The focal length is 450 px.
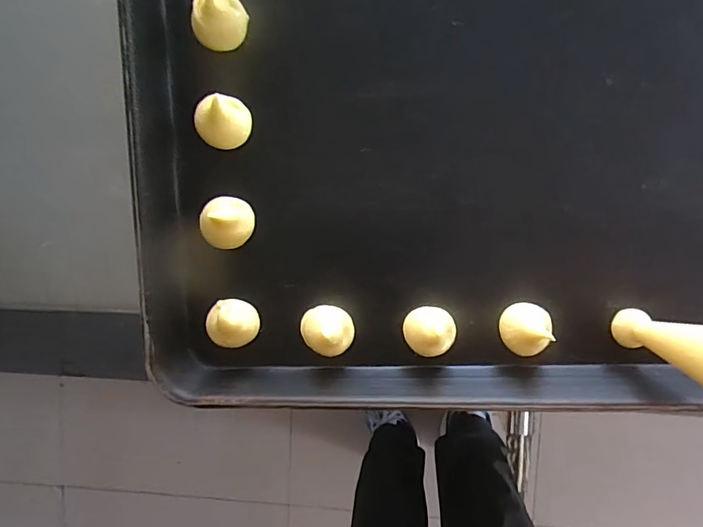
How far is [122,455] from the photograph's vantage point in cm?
128.7

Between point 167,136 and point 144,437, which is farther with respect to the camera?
point 144,437

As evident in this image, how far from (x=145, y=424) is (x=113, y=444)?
3.70 inches

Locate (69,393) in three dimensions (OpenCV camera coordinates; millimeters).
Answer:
(-739, 339, 1180)

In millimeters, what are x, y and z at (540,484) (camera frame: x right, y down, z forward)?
(457, 535, 1092)

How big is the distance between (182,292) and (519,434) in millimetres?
1044

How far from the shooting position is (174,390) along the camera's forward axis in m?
0.252

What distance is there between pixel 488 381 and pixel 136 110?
24.5cm

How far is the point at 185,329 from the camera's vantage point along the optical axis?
27.3 cm

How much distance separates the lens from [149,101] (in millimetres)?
250

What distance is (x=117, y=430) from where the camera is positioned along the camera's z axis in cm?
126.8

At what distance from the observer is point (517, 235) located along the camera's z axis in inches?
20.98

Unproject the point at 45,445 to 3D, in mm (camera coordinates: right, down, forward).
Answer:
(-791, 470, 1164)

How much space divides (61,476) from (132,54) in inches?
51.84

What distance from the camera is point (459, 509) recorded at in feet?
2.570

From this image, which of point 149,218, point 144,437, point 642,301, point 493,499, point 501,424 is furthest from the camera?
point 144,437

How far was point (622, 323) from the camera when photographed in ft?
0.827

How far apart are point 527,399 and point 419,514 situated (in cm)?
69.5

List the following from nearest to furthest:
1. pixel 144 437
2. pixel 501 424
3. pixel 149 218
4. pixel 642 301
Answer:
pixel 149 218, pixel 642 301, pixel 501 424, pixel 144 437

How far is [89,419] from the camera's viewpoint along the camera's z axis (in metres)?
1.215

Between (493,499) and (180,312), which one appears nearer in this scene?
(180,312)

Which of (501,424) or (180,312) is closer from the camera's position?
(180,312)

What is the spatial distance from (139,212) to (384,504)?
78.6cm
